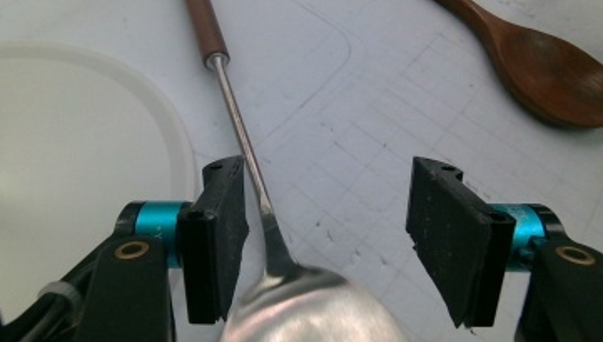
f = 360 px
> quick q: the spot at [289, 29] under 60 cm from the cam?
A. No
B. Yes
B.
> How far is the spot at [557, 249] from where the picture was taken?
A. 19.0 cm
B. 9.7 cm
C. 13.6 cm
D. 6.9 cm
D.
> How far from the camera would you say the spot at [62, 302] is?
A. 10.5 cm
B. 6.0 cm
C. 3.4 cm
B.
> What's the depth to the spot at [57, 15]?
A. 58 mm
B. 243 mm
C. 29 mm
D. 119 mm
B.
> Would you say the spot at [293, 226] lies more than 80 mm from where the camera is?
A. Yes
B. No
A.
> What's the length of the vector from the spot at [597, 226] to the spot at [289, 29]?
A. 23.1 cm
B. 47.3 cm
A.
